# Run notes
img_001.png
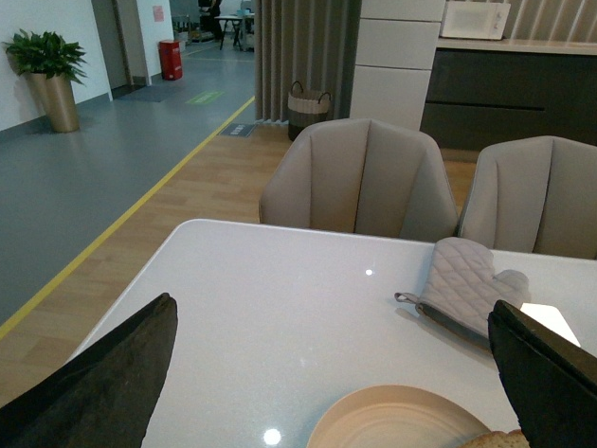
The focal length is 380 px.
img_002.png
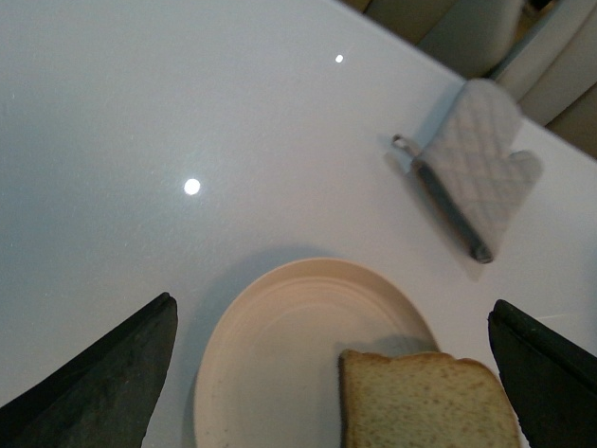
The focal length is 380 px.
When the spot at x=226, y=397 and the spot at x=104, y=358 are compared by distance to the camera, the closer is the spot at x=104, y=358.
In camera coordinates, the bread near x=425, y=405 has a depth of 28.3 centimetres.
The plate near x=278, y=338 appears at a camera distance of 30.1 centimetres.
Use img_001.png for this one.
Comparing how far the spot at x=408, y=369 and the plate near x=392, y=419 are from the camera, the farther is the spot at x=408, y=369.
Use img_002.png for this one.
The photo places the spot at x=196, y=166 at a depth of 35.5 centimetres.
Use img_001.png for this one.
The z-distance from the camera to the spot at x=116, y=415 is 7.2 centimetres.
